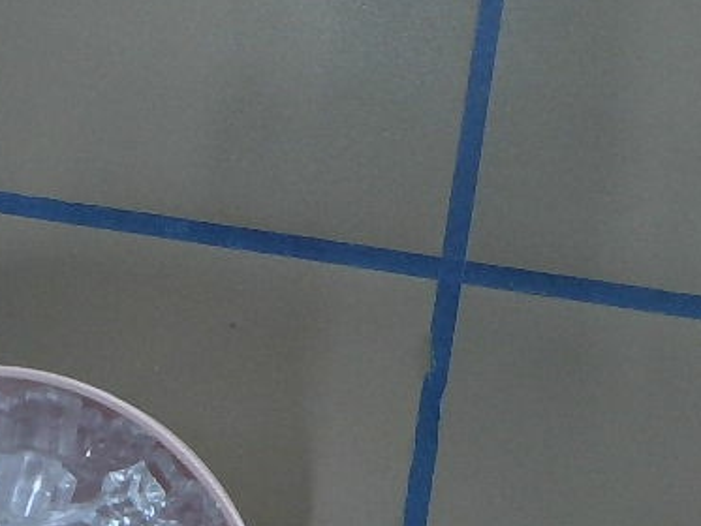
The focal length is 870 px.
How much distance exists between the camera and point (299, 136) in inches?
15.11

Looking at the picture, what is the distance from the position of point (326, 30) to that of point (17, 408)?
206 millimetres

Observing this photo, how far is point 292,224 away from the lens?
382 mm

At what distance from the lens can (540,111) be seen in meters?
0.384

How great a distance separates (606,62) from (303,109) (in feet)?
0.435

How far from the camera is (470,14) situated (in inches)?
15.20

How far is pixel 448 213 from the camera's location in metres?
0.382

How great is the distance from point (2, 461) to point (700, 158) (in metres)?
0.308

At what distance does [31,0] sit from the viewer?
38.8cm

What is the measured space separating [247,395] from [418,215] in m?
0.108

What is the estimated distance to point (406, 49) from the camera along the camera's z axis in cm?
38.5

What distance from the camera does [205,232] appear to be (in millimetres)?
382

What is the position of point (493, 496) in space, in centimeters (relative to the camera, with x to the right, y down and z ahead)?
(5.9, 9.8, 37.6)

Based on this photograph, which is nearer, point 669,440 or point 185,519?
point 185,519

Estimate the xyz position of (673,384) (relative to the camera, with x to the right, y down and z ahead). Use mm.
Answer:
(134, 50, 378)

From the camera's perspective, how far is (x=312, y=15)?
1.267ft

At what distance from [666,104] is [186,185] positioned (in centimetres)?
21.1

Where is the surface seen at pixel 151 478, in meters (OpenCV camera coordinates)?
(-0.074, 0.080, 0.323)

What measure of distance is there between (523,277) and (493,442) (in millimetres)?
71

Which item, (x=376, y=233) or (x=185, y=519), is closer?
(x=185, y=519)
